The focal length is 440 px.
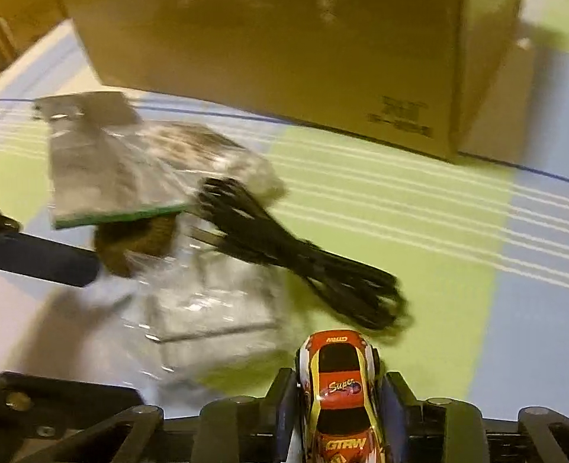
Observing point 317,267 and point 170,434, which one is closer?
point 170,434

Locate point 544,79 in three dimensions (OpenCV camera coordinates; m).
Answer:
(0.189, -0.120, 0.277)

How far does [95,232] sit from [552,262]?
24.3cm

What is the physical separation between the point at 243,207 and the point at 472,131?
0.528 ft

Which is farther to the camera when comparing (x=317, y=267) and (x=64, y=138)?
(x=64, y=138)

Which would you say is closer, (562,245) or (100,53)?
(562,245)

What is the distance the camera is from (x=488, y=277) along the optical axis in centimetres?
18.6

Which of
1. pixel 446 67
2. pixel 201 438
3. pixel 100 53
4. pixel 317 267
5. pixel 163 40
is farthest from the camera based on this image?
pixel 100 53

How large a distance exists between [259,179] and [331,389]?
13.3cm

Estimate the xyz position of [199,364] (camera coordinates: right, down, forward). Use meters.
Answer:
(-0.033, 0.050, 0.161)

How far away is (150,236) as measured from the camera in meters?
0.225

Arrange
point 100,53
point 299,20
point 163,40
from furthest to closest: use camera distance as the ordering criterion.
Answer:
1. point 100,53
2. point 163,40
3. point 299,20

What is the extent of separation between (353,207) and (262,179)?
50 millimetres

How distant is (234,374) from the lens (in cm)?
17.9

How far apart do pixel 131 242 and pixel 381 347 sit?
0.137 metres

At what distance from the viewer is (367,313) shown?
170 millimetres

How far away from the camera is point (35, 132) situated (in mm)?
366

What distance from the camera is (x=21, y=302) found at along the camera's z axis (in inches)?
9.15

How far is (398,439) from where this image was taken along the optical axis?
0.324 ft

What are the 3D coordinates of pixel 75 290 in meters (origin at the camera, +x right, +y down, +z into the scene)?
(-0.119, 0.030, 0.229)

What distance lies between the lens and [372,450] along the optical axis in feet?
0.382

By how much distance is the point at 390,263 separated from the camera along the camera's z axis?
20.1 cm

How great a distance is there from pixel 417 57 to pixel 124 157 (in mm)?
165
